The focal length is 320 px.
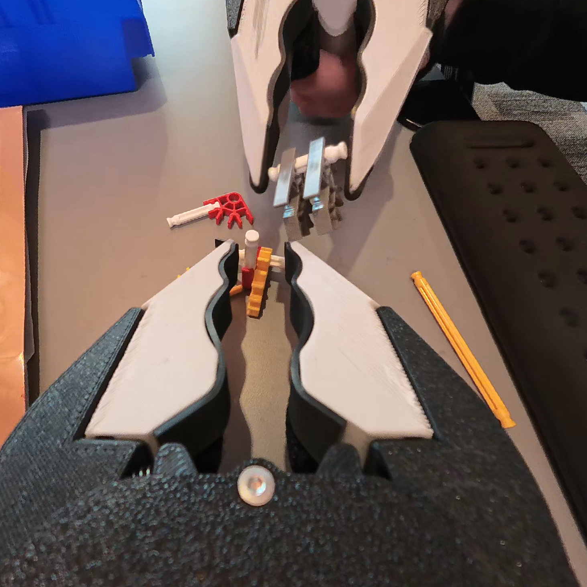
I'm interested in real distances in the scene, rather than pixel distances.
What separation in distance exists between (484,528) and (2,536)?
0.240 feet

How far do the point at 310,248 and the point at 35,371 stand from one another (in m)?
0.156

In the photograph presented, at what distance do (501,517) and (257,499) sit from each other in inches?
1.51

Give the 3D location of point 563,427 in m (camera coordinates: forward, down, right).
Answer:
(0.164, 0.060, 0.121)

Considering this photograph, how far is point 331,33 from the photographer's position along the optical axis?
6.30 inches

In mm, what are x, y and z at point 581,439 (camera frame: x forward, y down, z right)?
(160, 63, 125)

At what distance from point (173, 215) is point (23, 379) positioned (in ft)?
0.371

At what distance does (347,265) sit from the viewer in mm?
196

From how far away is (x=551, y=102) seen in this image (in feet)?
5.283

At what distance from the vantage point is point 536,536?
5.5 cm

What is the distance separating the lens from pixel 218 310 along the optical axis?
0.097 m

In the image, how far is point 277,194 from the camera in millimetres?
121

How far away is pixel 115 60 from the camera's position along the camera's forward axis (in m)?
0.204

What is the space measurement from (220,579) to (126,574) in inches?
0.48

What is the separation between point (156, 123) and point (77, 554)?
24.8 cm

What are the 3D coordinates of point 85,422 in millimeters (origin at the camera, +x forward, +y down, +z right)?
(62, 25, -42)

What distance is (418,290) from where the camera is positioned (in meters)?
0.194

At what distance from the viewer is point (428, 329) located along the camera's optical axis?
0.187 m
